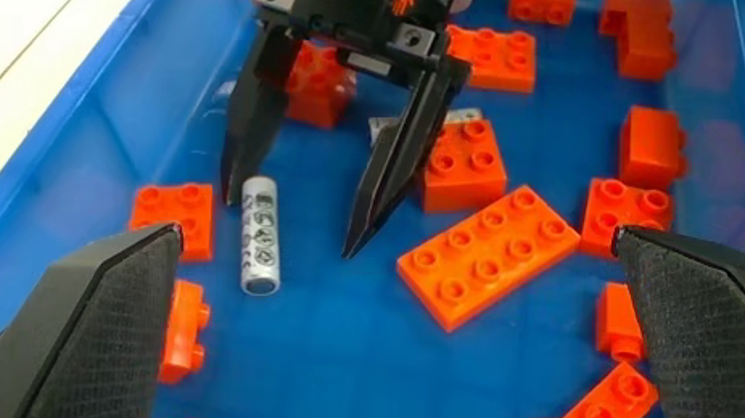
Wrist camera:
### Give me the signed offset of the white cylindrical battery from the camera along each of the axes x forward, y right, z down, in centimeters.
(22.7, -2.8, 1.3)

